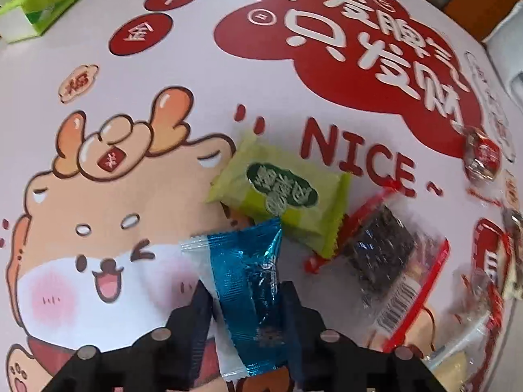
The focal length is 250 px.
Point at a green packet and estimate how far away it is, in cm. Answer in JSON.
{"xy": [264, 182], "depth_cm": 12.2}
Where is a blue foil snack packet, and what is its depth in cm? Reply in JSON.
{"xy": [235, 265], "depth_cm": 11.1}
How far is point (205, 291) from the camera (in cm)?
11.2
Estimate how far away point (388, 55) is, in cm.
17.0
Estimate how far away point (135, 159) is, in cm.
13.7
